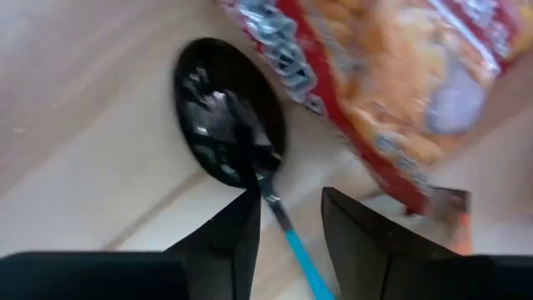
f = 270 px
Determine if the end effector, advanced 27 mm along its pointing direction, would still be short of the black spoon.
no

gap between jaw tips and the blue handle? (Unit: mm)
56 mm

The black spoon sideways from the fingers: how far? (Unit: mm)
26 mm to the left

